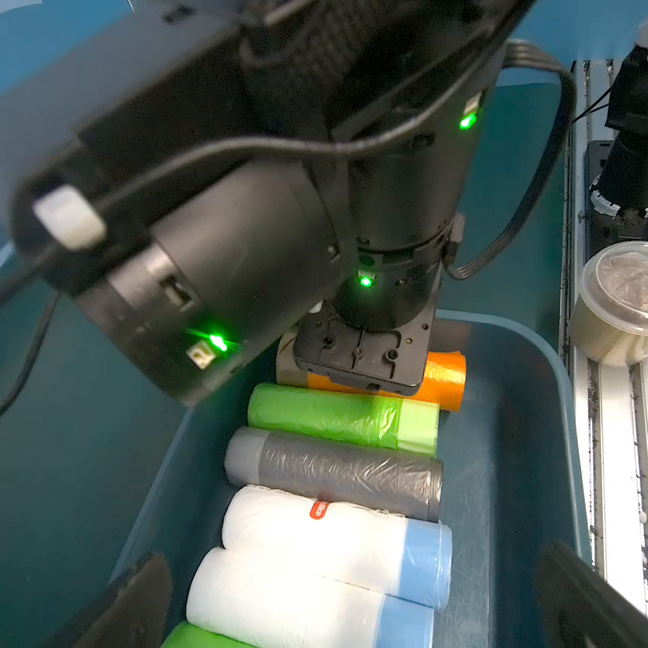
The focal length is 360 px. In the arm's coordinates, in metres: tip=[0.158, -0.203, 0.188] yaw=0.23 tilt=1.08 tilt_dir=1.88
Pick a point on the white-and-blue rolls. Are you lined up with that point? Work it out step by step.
White-and-blue rolls: at (329, 539)
Where the gripper would land if lowered straight down: (380, 585)
Error right in the picture ≈ -0.030 m
Error up in the picture ≈ 0.022 m
Picture right, in the arm's axes = (cos(yaw), sin(yaw)) = (cos(0.23), sin(0.23)) = (0.974, 0.228)
Picture up, in the arm's axes = (-sin(yaw), cos(yaw)) = (-0.228, 0.974)
Move = error right · picture right + error up · picture up = -0.030 · (0.974, 0.228) + 0.022 · (-0.228, 0.974) = (-0.034, 0.015) m
Goal = tip + move = (0.158, -0.203) + (-0.034, 0.015) = (0.124, -0.188) m
Distance to move = √((-0.034)² + 0.015²) = 0.037 m
Lined up (within 0.02 m)? 0.037 ≥ 0.02, so no
